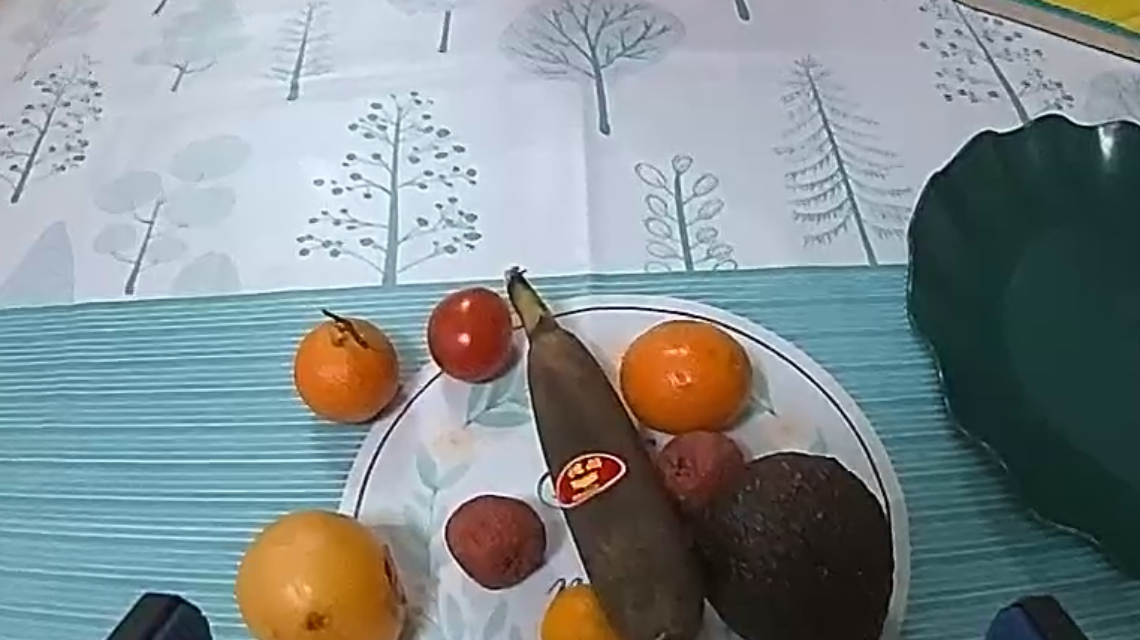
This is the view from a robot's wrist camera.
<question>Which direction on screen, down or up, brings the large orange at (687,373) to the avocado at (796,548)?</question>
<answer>down</answer>
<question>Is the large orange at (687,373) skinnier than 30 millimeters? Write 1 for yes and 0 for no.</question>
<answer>0</answer>
